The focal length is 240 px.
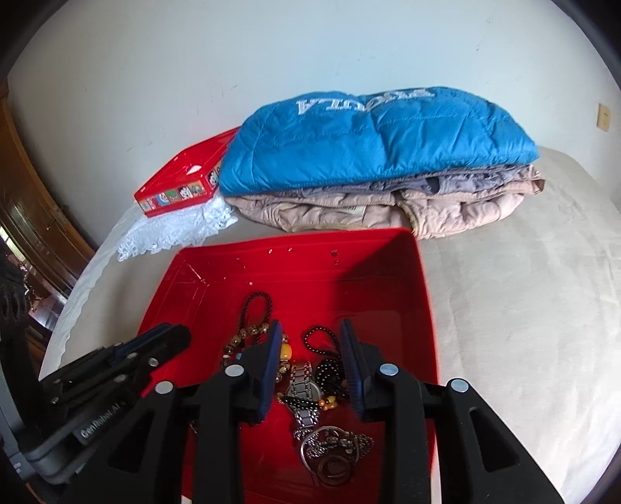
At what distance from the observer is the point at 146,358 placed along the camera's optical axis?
108 mm

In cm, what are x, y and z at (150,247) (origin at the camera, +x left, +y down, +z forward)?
(31.9, -3.5, 39.8)

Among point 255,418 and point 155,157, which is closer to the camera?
point 255,418

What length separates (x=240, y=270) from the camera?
266mm

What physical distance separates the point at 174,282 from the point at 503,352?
1.125 ft

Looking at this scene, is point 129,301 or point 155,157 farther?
point 155,157

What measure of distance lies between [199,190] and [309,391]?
0.388m

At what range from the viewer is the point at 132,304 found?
1.035 feet

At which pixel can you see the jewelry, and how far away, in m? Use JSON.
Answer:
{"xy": [310, 384], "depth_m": 0.174}

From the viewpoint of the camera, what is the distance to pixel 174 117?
19.64 inches

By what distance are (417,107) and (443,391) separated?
319mm

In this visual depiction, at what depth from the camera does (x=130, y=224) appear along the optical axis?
0.557 metres

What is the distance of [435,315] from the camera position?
0.195 m

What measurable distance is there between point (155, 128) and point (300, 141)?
22.57 inches

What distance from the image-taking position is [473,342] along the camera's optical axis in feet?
0.548

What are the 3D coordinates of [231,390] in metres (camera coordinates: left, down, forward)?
(0.026, 0.041, 0.067)

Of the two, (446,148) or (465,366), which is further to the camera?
(446,148)

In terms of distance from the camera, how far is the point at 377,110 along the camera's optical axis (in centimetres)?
26.5
